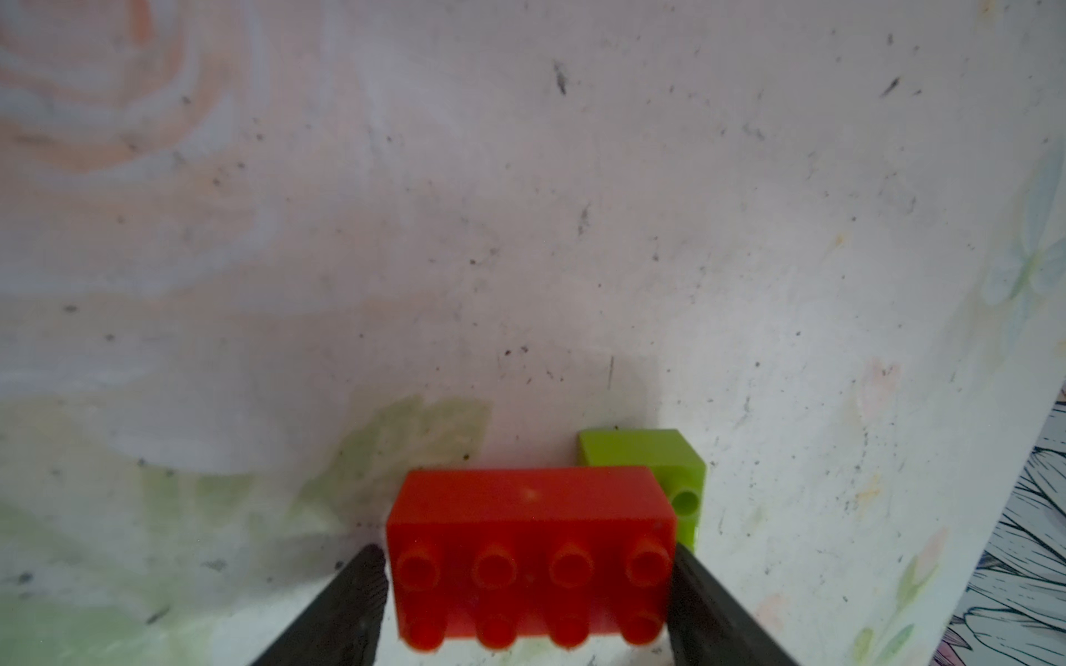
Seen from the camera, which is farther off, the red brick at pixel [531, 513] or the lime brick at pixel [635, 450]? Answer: The lime brick
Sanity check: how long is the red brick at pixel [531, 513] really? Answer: 6.2 cm
